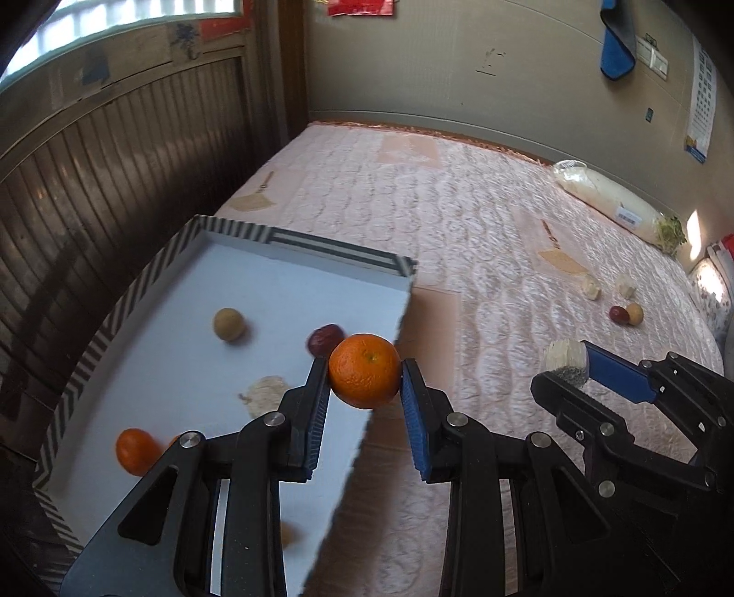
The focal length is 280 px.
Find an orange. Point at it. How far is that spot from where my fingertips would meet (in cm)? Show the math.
Where the fingertips would meet: at (362, 374), depth ≈ 13.1 cm
Orange: at (365, 363), depth ≈ 11.0 cm
Forward = object depth − fingertip depth = 11.0 − 13.1 = -2.1 cm
Right of the fingertips ≈ 0.1 cm
Down from the fingertips ≈ -1.0 cm
Distance = √(forward² + right² + down²) = √((-2.1)² + 0.1² + (-1.0)²) = 2.3 cm
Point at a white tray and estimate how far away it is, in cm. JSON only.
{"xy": [156, 369], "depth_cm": 17.9}
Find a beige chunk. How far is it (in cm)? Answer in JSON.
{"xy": [264, 397], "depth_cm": 15.9}
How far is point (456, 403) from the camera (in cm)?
17.7
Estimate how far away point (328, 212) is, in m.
0.307
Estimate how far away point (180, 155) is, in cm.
33.9
